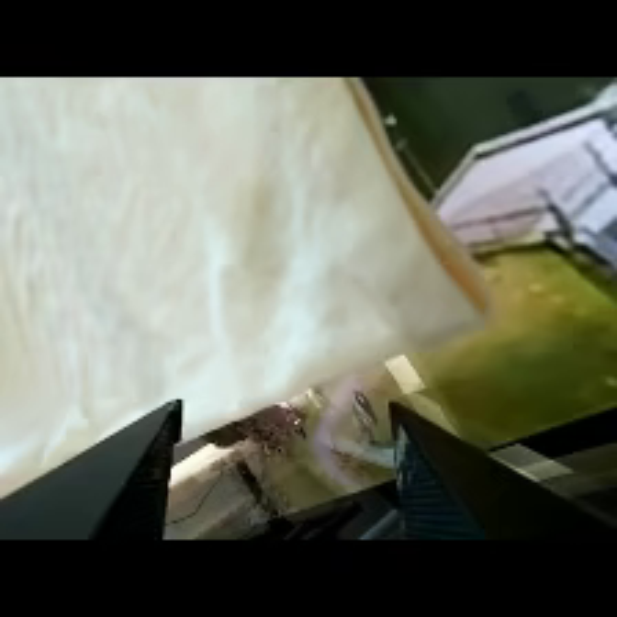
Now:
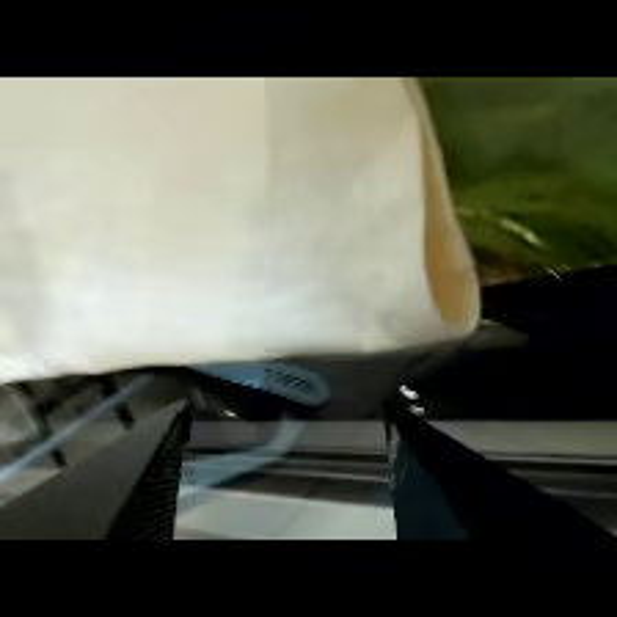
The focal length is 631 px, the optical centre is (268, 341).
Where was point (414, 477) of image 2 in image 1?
on the gripper
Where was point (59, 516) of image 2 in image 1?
on the gripper
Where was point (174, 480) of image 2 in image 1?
on the gripper
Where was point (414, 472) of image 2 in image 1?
on the gripper
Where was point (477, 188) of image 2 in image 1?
moved
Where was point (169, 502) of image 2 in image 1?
on the gripper
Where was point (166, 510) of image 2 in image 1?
on the gripper
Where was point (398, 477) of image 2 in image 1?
on the gripper
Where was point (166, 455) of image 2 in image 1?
on the gripper
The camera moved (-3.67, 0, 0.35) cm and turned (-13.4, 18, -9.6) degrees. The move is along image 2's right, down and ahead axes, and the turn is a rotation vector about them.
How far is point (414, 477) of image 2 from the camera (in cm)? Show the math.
In image 1: it moves with the camera, so can't triangulate
Estimated depth: about 13.8 cm
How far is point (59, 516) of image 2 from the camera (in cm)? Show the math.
In image 1: it moves with the camera, so can't triangulate
Estimated depth: about 10.4 cm
